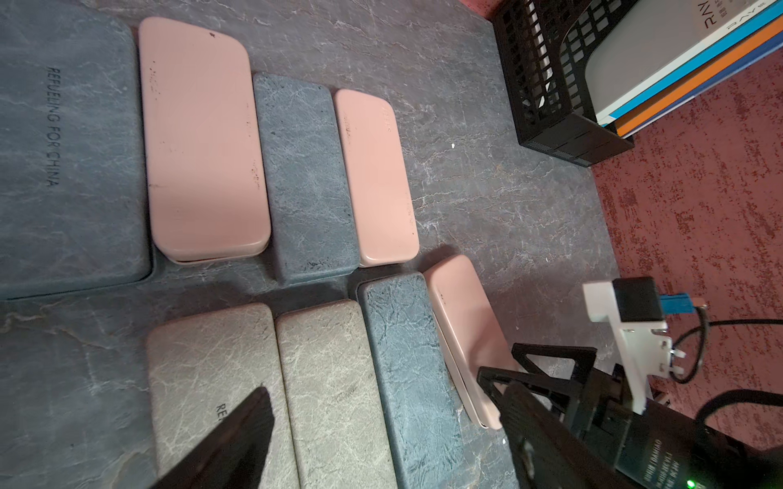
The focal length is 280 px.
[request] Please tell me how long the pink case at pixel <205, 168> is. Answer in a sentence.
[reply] Taking its longest dimension, the pink case at pixel <205, 168> measures about 16.6cm.
